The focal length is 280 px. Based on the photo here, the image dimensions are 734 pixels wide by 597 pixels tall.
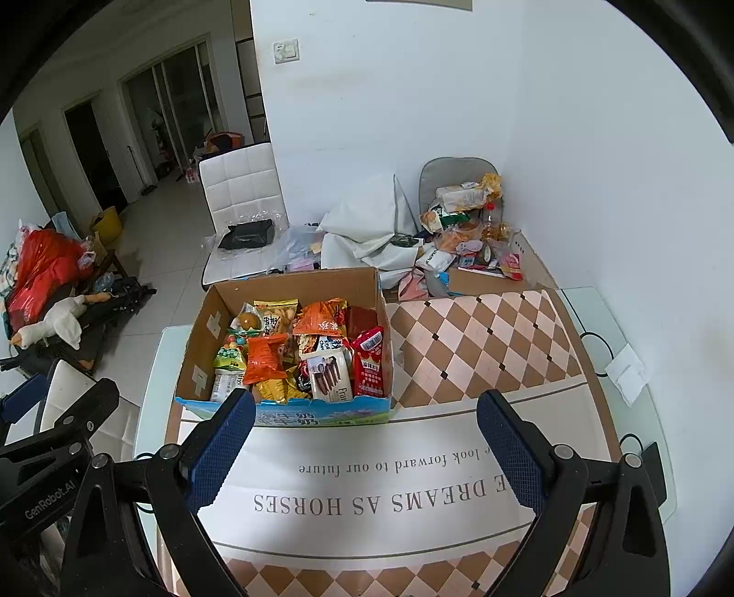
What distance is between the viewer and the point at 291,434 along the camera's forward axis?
43.1 centimetres

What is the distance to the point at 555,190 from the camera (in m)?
0.736

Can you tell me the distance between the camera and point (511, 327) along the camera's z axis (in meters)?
0.546

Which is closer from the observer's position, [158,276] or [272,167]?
[272,167]

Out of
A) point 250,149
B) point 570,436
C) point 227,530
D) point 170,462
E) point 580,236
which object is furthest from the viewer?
point 250,149

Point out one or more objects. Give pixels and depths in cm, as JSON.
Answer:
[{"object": "red packet", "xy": [369, 362], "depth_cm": 47.2}, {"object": "open cardboard box", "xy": [202, 330], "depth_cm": 46.8}, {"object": "table", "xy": [481, 339], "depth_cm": 53.3}, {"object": "orange packet", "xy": [266, 357], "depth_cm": 44.2}]

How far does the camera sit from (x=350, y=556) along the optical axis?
0.302 metres

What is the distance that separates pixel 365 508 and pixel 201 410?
29.6 cm

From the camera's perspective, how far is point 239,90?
2.539 m

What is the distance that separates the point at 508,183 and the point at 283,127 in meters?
0.964

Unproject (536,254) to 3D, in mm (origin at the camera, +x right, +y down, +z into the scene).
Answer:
(665, -225, 937)

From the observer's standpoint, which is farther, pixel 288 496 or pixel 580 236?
pixel 580 236

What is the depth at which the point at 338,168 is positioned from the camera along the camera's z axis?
41.76 inches

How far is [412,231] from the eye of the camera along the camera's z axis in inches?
46.04

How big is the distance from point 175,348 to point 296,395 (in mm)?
342

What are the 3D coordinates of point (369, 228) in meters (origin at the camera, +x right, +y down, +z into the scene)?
(0.020, -0.334, 1.090)

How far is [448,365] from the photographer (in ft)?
1.648

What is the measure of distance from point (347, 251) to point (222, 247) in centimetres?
65.0
